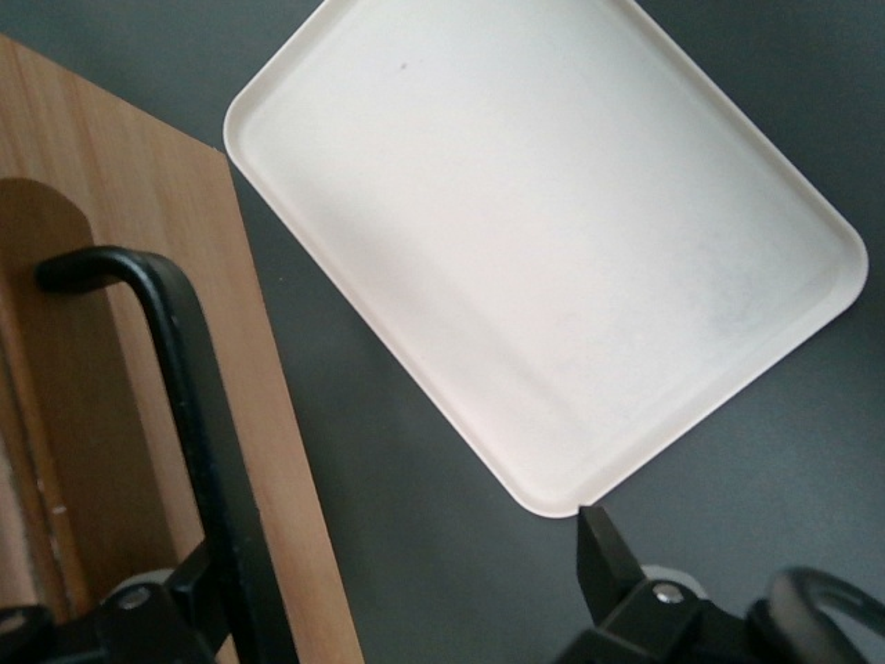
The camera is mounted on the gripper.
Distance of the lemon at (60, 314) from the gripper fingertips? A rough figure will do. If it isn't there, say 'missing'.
missing
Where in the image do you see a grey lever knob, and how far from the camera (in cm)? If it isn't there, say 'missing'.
missing
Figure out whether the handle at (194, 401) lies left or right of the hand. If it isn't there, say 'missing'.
My answer: left.
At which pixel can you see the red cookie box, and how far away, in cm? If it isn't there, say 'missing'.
missing
